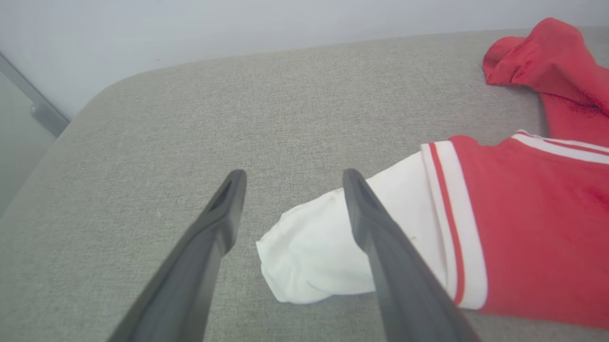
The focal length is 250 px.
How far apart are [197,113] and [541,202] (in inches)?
11.78

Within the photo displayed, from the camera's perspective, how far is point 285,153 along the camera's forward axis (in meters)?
0.218

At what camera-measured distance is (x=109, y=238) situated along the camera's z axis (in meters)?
0.191

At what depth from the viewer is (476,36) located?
1.061 feet

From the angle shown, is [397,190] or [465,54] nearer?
[397,190]

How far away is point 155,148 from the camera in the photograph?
24.4 centimetres

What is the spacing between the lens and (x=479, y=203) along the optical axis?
5.31 inches

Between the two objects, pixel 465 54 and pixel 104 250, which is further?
pixel 465 54

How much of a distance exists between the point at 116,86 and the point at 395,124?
1.297 ft

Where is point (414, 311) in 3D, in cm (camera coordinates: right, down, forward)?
(2.4, 3.2, 5.6)

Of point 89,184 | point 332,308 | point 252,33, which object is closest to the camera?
point 332,308

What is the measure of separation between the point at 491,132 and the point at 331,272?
181mm

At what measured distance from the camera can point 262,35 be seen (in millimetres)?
478

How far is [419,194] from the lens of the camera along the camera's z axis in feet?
0.483

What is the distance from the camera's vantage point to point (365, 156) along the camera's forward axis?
207 mm

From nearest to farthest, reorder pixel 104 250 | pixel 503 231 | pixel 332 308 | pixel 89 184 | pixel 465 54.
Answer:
pixel 503 231 → pixel 332 308 → pixel 104 250 → pixel 89 184 → pixel 465 54

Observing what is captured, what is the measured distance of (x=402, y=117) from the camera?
9.00 inches

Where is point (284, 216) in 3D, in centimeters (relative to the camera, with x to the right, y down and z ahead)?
(-1.4, 3.1, 17.3)

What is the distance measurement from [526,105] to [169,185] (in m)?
0.334

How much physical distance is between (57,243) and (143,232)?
80mm

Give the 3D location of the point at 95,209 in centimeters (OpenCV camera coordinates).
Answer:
(-18.1, 3.4, 20.9)

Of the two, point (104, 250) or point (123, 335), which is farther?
point (104, 250)

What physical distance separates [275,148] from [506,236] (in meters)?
0.171
